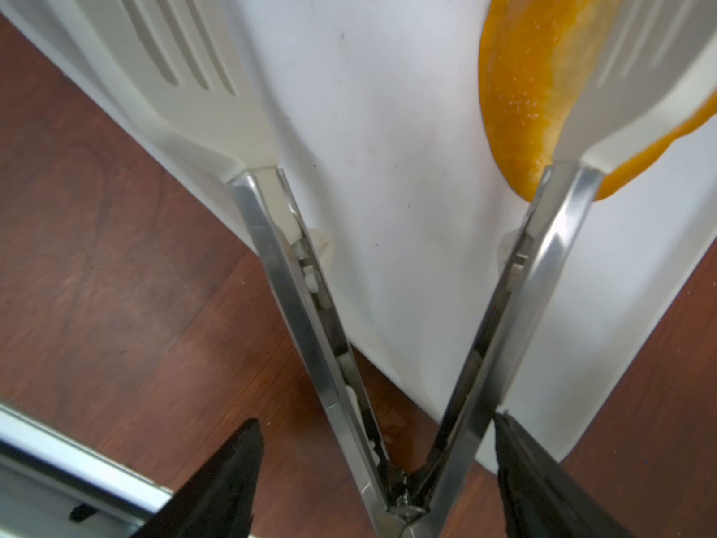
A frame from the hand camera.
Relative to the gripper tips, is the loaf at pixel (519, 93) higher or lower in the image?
In the image, the loaf at pixel (519, 93) appears higher than the gripper tips.

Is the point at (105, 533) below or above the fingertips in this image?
In the image, the point at (105, 533) is below the fingertips.

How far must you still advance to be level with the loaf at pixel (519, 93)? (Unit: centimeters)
5.9cm forward.

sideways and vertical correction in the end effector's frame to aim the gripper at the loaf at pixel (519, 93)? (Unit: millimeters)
Move 48mm right and 90mm up.

